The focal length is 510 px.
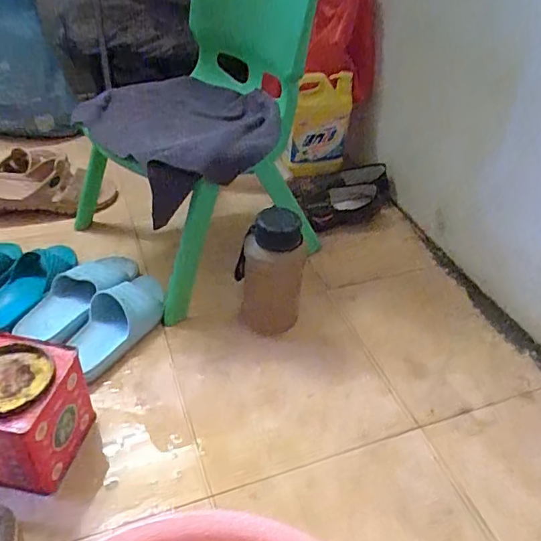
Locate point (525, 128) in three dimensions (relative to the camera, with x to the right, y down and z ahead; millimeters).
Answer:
(428, -238, 856)

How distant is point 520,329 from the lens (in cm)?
88.9

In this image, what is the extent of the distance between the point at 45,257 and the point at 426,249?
0.735 m

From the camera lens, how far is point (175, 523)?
472 millimetres

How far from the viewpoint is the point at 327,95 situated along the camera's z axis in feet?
3.849

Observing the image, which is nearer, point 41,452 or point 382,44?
point 41,452

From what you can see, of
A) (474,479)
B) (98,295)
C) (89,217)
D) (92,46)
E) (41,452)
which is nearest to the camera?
(41,452)

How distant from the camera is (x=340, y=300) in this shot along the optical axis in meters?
0.903

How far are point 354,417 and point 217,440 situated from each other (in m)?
0.194

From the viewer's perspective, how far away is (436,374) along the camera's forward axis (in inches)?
31.17

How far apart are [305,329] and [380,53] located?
687 mm

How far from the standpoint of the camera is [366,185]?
1127mm

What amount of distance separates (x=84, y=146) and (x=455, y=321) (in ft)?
3.271

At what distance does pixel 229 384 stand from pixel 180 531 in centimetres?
29.3

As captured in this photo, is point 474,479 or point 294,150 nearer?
point 474,479

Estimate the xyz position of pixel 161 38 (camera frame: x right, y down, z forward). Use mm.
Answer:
(-317, -672, 1481)

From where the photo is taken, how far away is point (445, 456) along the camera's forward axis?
0.682 meters

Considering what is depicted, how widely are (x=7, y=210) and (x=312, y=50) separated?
748 millimetres

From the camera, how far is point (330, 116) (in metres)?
1.192

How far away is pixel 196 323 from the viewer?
0.837m

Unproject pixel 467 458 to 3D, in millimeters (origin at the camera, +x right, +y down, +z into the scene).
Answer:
(263, 251, 681)

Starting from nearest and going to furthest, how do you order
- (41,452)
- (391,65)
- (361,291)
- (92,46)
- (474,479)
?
(41,452)
(474,479)
(361,291)
(391,65)
(92,46)

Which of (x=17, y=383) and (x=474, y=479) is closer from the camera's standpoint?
(x=17, y=383)
